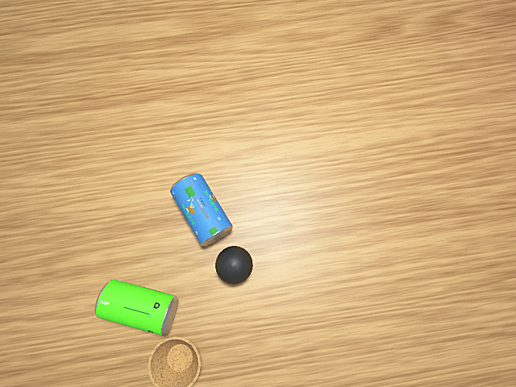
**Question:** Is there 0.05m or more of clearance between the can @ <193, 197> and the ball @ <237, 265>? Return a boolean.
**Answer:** False

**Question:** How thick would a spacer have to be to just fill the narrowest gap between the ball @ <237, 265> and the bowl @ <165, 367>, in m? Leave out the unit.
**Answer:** 0.11

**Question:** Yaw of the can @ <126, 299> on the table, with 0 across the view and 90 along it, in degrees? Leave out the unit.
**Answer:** 14

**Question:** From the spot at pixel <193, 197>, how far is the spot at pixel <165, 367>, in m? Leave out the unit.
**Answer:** 0.30

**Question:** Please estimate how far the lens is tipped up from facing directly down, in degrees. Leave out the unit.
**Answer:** 12

